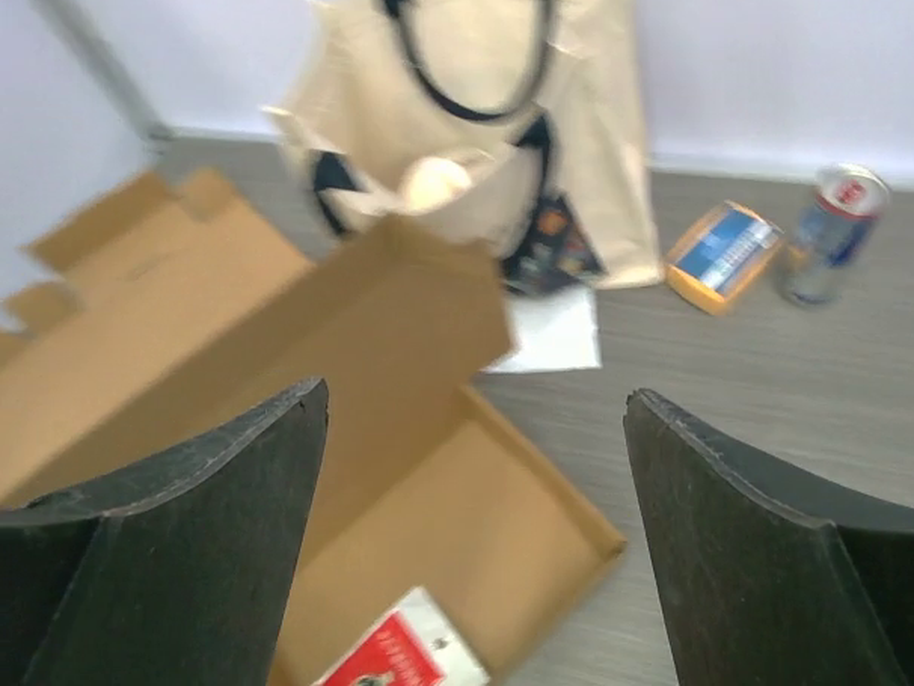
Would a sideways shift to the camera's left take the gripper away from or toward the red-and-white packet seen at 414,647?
Toward
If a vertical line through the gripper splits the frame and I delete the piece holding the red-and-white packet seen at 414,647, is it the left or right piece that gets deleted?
Left
